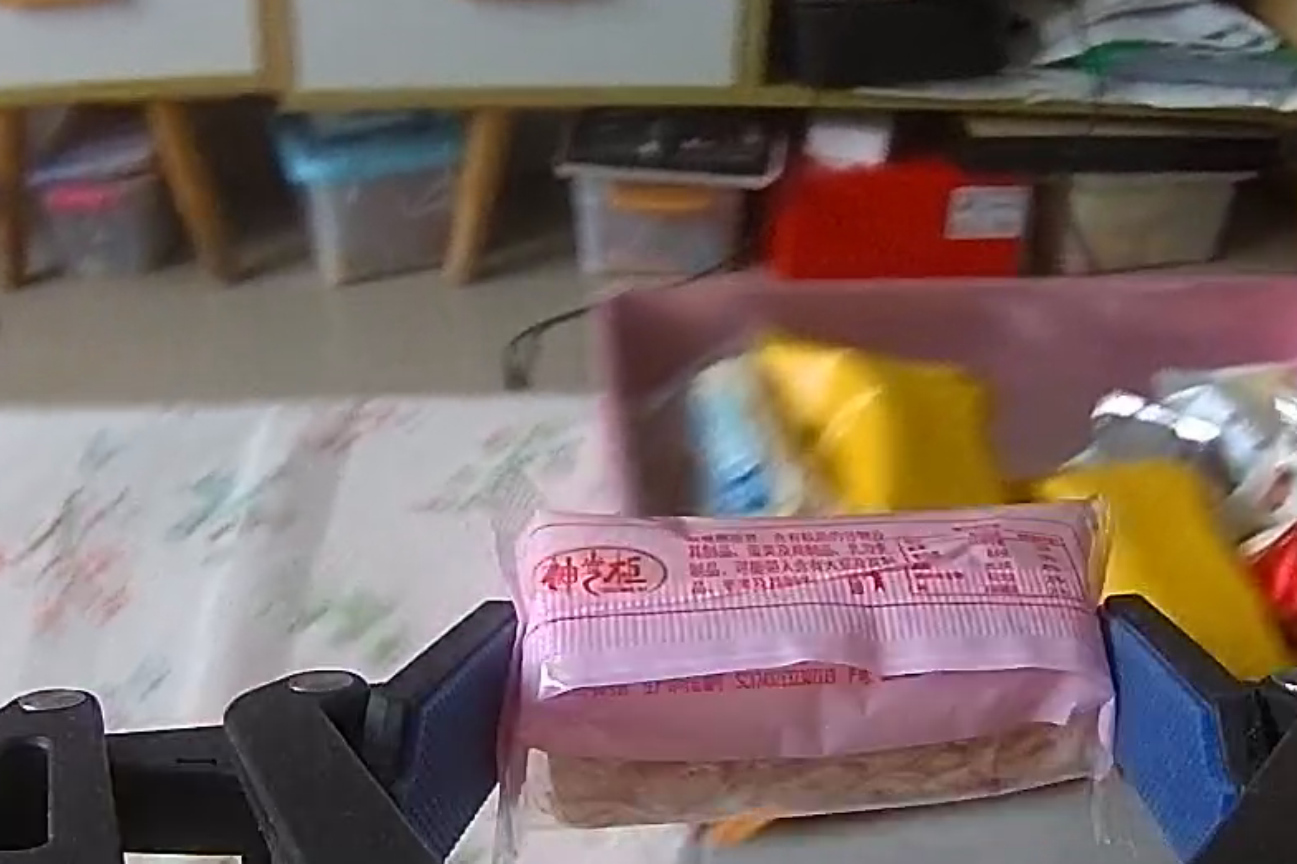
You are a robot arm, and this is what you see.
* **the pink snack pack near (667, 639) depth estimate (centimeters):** 12.7
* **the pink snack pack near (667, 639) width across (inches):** 1.3
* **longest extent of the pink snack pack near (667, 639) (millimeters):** 64
